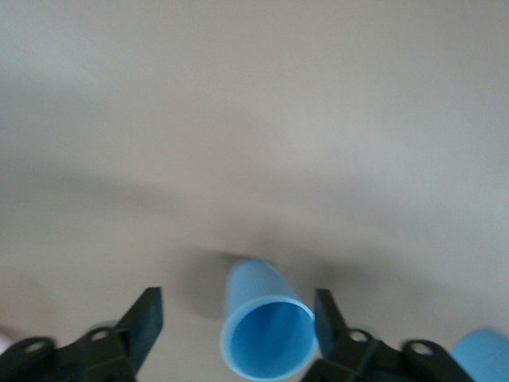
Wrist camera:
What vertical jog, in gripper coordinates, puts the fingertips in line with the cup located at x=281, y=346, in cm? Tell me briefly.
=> Move 8.1 centimeters down.
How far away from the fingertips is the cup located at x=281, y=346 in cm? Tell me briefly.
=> Approximately 13.2 centimeters.
